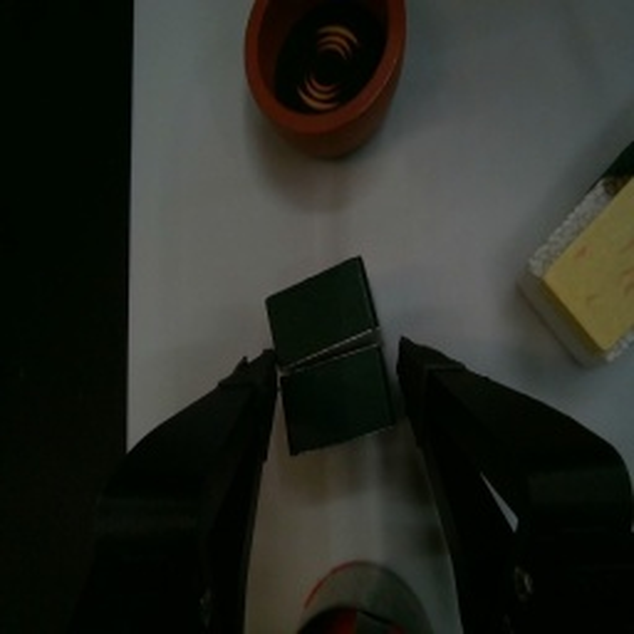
(1) Estimate depth: the little bowl at (x=330, y=55). A rough figure will do.
Solution: About 17 centimeters from the camera.
(2) What depth would a depth sensor at the camera report for the spot at (x=454, y=528)? A rough figure will do.
Solution: Looks like 11 centimeters.
(3) From the camera, how far is the spot at (x=16, y=196)? A rough figure will do.
Solution: It's roughly 22 centimeters from the lens.
(4) Please determine how far apart the little bowl at (x=330, y=55) and the spot at (x=211, y=105) are. A rough figure will do.
Solution: It's about 7 centimeters.
